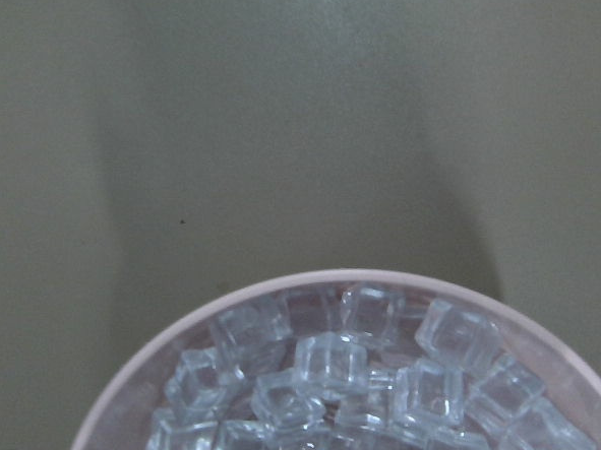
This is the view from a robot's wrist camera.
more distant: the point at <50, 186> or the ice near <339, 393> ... the point at <50, 186>
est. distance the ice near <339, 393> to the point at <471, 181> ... 122 millimeters
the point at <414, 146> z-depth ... 234 millimeters
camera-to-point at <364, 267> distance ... 241 millimeters
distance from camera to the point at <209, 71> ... 238 millimeters
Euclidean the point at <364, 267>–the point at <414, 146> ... 66 millimeters
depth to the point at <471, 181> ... 234 millimeters
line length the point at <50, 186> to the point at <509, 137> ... 235 millimeters
